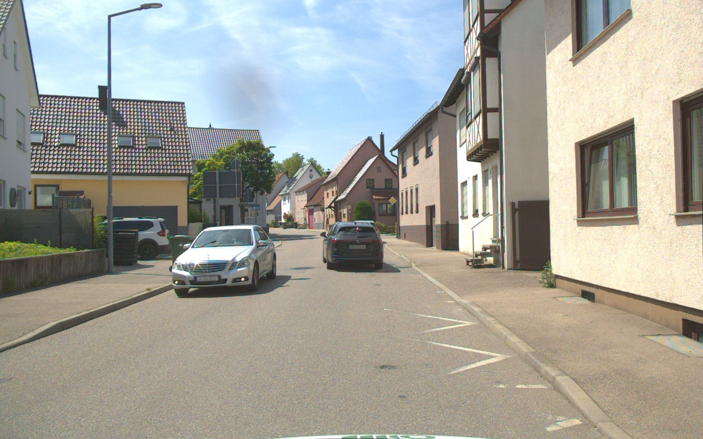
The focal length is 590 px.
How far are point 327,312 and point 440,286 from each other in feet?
14.8

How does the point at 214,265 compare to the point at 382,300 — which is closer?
the point at 382,300

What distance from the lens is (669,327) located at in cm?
744

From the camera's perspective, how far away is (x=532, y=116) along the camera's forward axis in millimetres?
16757

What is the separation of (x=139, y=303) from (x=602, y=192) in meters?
9.21

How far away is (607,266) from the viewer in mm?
9487

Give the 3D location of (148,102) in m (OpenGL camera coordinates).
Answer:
(-12.89, 6.64, -36.42)

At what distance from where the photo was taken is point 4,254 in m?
14.8

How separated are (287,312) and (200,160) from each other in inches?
1781

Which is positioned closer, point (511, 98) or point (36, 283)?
point (36, 283)

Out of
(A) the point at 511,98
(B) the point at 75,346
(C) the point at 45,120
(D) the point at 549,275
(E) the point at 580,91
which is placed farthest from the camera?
(C) the point at 45,120

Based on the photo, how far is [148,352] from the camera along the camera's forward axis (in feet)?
23.8

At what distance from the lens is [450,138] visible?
29.2 metres

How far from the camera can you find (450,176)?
29.2 meters

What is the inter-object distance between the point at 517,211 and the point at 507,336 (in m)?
9.58

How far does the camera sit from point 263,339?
25.3ft

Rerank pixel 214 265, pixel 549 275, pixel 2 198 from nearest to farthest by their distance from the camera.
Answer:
pixel 549 275 → pixel 214 265 → pixel 2 198

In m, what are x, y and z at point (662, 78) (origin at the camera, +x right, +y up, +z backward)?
(3.88, 1.67, -7.52)

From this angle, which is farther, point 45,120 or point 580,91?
point 45,120

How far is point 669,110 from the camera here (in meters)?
7.38

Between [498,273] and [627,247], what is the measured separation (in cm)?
691

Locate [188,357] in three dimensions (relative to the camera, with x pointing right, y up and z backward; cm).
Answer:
(-195, -156, -682)

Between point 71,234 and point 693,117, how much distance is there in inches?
643
